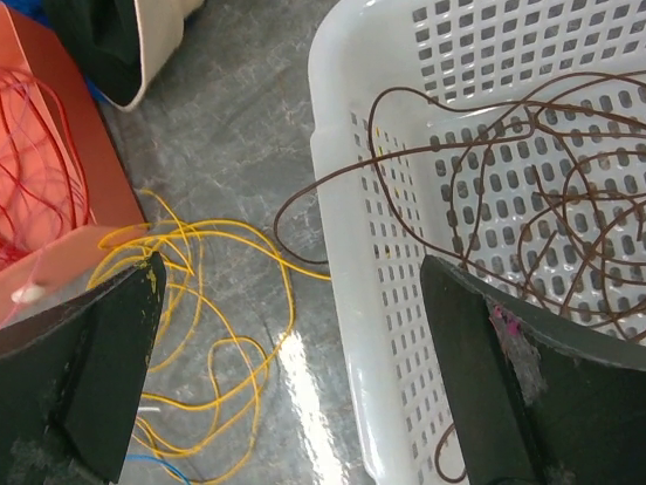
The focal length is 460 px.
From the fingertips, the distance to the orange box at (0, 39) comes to 34.7 cm.
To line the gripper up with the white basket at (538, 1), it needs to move 11.5 cm to the right.
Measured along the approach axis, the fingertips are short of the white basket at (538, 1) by 12.7 cm.
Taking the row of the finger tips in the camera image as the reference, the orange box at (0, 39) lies above it.
